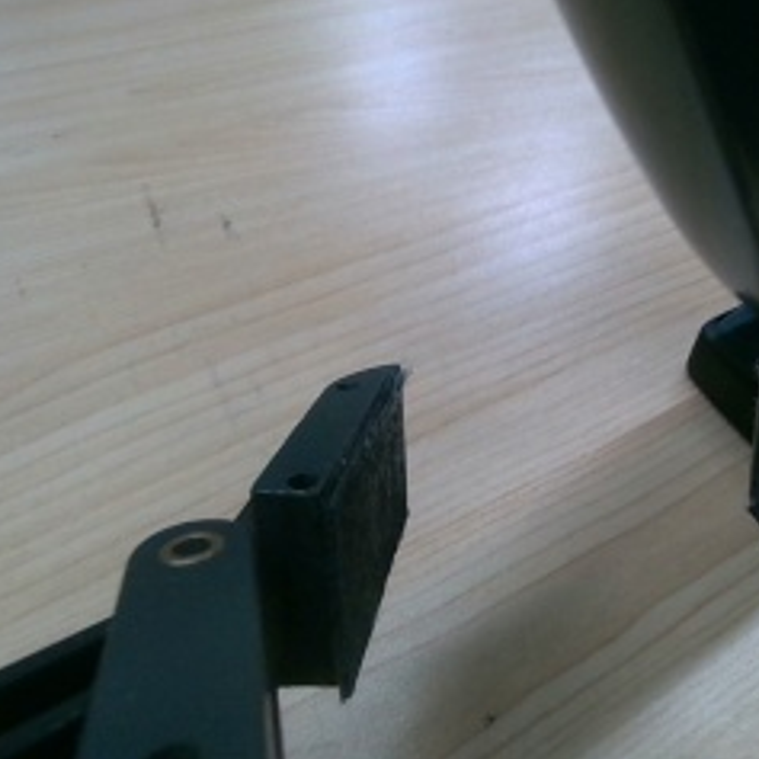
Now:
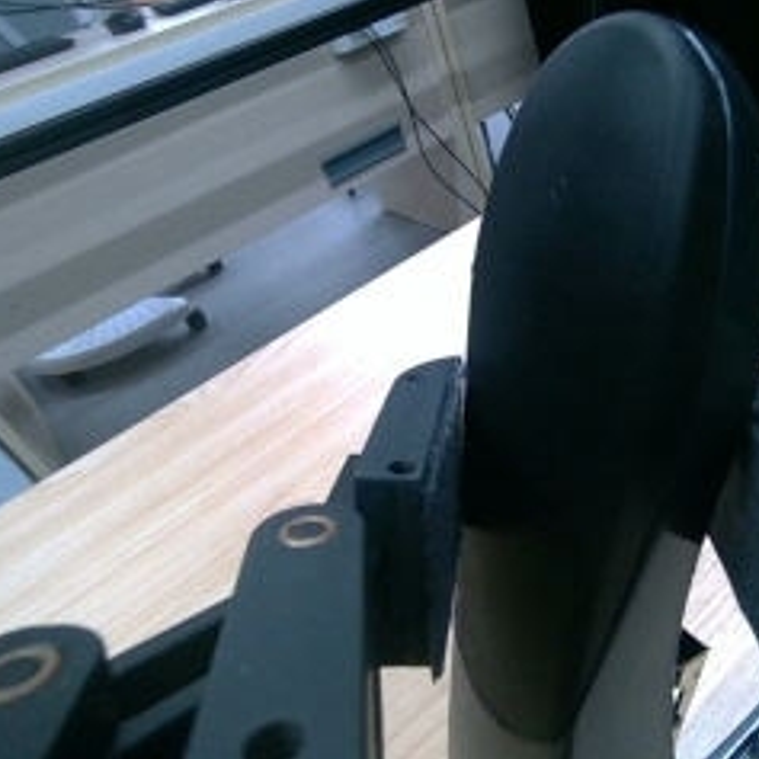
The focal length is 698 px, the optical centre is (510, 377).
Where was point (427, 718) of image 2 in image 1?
[588, 191]
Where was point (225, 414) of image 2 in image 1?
out of view
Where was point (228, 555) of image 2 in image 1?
[353, 49]
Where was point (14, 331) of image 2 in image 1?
out of view
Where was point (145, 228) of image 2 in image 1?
out of view
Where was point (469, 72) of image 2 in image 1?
out of view
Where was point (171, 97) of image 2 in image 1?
out of view
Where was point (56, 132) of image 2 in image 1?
out of view
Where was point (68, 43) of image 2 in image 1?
out of view
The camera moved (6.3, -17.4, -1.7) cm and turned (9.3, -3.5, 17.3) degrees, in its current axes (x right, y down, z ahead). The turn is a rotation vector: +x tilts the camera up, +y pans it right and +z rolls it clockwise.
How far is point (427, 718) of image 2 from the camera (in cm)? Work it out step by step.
In image 1: (588, 191)
Lens distortion: small
Corrected for the turn = (588, 191) rotated by (-9.3, 3.5, -17.3) degrees = (587, 285)
Disparity in y = 285 − 718 = -433 px
Pixels from centre = 285 − 377 = -92 px
Depth = (focal length × move down − pixels from centre × move ahead) ÷ disparity = (698 × (-17.4) − (-92) × (-1.7)) ÷ (-433) = (-12145.2 − 156.4) ÷ (-433) = -12301.6 ÷ (-433) = 28.4 cm
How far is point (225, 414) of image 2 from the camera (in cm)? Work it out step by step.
In image 1: out of view, so can't triangulate
Depth by eye ≈ 48.3 cm
